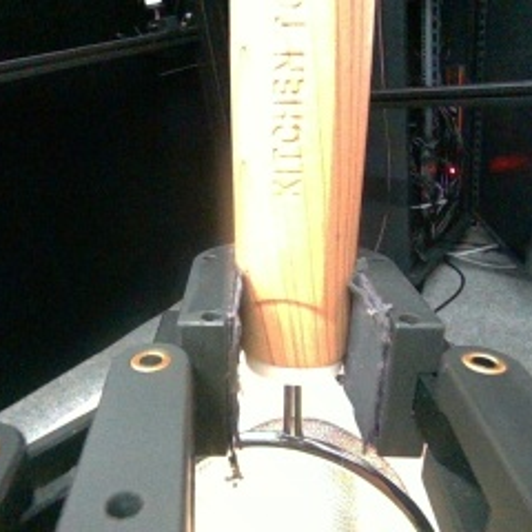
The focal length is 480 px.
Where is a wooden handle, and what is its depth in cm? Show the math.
Location: (302, 38)
Opposite edges: (236, 183), (360, 183)
Apparent size = 360 - 236 = 124 px
True size ≈ 2.3 cm
Distance from the camera = focal length · true size / apparent size = 480 · 2.3 / 124 = 8.9 cm
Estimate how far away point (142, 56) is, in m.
1.346
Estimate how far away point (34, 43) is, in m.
1.133
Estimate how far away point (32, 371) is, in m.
1.322
